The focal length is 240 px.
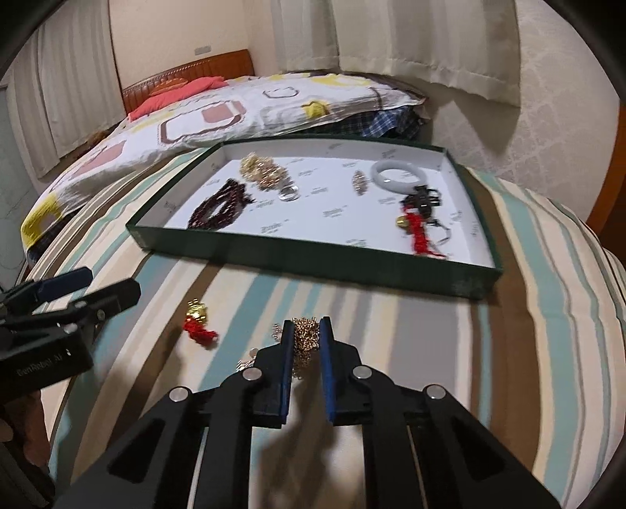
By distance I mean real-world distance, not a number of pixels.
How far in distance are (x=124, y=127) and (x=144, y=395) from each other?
6.672ft

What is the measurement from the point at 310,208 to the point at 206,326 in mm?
145

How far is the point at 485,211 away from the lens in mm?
210

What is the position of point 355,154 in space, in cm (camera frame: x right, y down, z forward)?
(6.7, -15.2, 28.8)

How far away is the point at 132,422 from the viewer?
10.2 cm

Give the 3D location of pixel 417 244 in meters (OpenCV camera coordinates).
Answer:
(0.089, -0.019, 0.176)

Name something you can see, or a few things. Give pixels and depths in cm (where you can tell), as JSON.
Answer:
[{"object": "ring", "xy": [288, 192]}, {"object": "gold bead", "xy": [198, 322], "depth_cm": 14.7}, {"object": "black-and-red charm", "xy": [420, 219], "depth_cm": 18.3}, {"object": "white bangle", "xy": [398, 176]}, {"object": "green tray", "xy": [313, 258], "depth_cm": 15.6}]

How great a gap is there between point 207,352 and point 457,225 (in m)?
0.239

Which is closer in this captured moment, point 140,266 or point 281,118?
point 140,266

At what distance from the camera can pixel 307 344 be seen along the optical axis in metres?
0.122

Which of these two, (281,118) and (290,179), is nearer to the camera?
(290,179)

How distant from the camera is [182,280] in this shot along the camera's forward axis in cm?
18.3

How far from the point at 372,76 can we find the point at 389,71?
0.190 metres

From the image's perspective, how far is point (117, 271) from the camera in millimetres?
199

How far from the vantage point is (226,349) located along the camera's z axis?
140 millimetres

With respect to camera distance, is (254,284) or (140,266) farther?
(140,266)

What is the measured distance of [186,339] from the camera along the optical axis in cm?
14.6

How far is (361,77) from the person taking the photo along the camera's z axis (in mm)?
788
